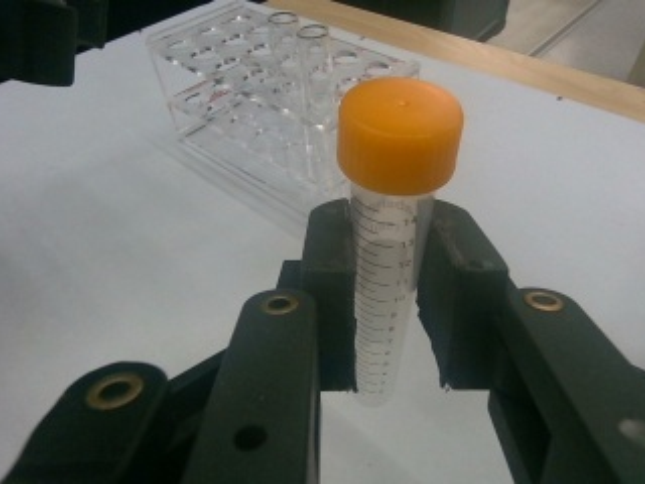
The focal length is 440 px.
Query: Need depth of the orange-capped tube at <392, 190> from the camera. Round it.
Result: 6 centimeters
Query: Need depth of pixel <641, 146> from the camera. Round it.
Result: 29 centimeters
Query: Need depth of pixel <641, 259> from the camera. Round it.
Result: 23 centimeters
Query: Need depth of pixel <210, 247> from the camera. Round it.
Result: 26 centimeters
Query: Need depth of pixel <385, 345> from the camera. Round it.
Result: 10 centimeters
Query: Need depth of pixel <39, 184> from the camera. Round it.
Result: 31 centimeters
